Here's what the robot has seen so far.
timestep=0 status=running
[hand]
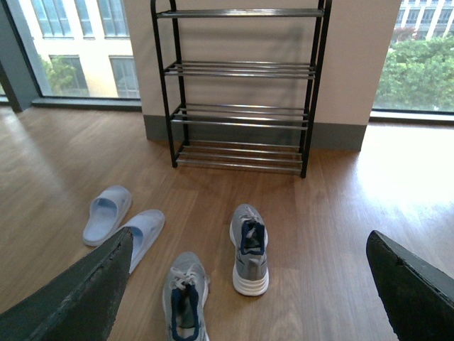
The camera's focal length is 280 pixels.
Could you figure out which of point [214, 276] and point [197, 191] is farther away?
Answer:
point [197, 191]
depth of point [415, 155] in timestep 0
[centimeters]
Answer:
~119.4 centimetres
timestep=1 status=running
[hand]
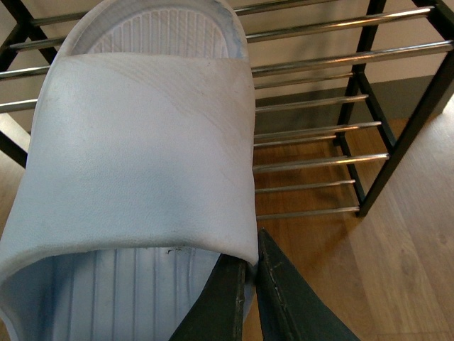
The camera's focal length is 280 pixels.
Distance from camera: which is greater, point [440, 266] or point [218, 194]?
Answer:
point [440, 266]
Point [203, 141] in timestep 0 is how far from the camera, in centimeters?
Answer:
~128.2 centimetres
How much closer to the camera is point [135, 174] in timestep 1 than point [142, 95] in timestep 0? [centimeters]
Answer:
112.2 centimetres
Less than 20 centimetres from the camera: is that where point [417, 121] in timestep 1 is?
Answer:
no
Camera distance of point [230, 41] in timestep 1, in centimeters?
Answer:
~13.9 centimetres
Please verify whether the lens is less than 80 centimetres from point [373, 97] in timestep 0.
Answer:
no
